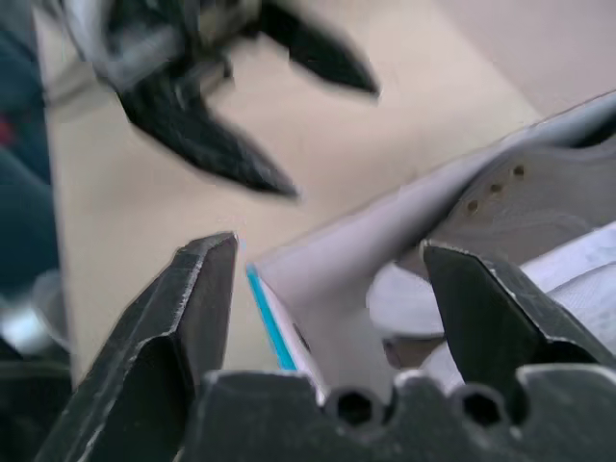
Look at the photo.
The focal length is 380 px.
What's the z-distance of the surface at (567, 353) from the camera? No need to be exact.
6 cm
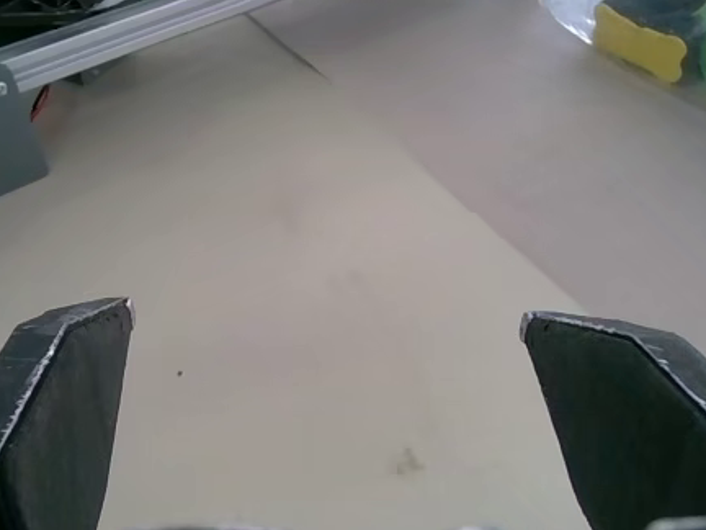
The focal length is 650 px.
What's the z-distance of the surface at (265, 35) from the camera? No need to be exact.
45 cm
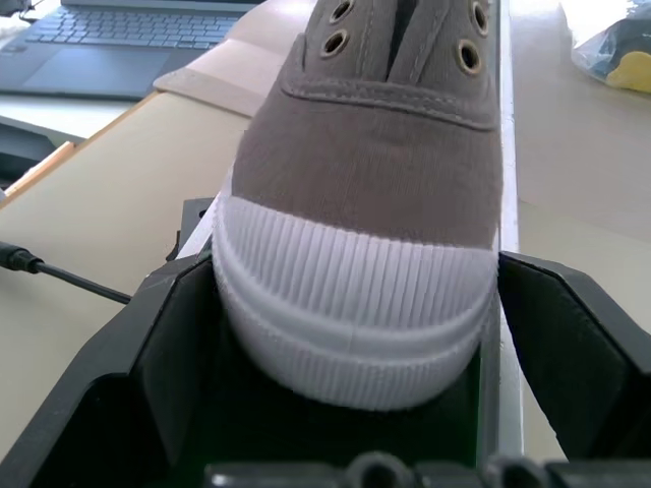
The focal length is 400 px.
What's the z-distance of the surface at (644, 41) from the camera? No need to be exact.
30 cm
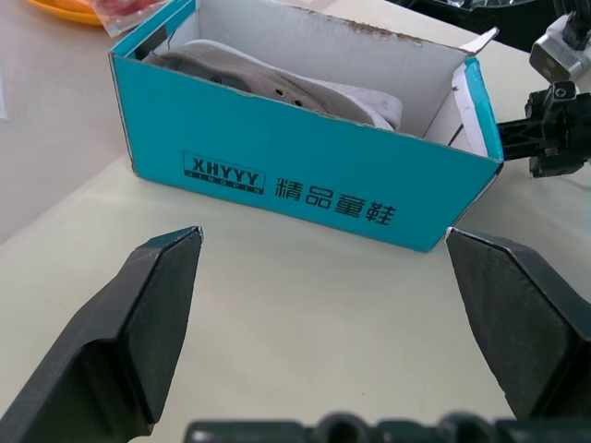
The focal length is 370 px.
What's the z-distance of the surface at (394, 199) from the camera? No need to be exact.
22 cm
